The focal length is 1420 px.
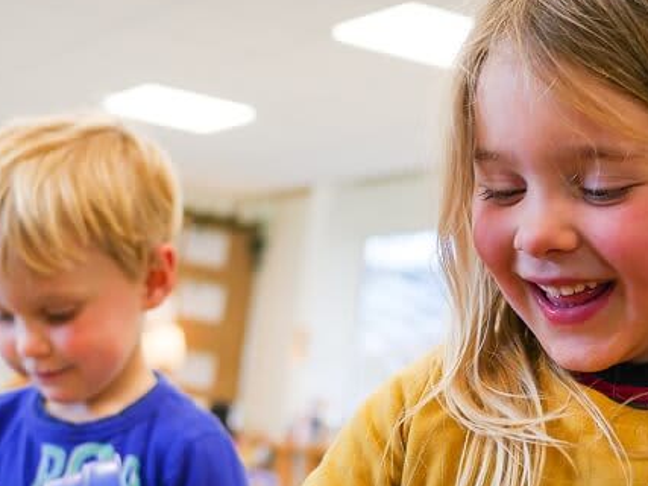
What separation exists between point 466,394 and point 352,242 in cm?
882

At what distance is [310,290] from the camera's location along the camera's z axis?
982cm

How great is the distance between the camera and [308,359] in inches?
384

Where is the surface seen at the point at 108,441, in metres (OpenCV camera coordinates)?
(-0.21, 0.20, 1.39)

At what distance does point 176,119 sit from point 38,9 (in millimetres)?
1993

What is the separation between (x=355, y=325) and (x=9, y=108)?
2.84 metres

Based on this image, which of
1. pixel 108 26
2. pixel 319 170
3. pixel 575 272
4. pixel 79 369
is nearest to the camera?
pixel 575 272

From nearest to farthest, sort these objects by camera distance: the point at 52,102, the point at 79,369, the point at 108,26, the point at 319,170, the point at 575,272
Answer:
the point at 575,272
the point at 79,369
the point at 108,26
the point at 52,102
the point at 319,170

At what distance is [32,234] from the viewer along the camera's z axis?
1422 mm

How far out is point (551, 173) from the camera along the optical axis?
0.81 metres

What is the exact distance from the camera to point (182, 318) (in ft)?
34.2

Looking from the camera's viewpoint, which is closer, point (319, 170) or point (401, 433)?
point (401, 433)

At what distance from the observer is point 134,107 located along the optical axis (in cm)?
773

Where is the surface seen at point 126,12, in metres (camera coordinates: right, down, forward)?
(-0.83, -0.96, 5.94)

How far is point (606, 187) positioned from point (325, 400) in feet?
29.3

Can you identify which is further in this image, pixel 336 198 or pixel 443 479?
pixel 336 198

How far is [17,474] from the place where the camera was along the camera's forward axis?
142 centimetres

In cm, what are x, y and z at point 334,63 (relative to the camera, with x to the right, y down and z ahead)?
(5, -80, 640)

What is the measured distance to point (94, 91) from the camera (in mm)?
7442

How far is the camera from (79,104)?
7.74 metres

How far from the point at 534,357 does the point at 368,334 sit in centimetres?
867

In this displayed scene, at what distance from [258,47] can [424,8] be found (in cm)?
104

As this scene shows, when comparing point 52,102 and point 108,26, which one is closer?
point 108,26
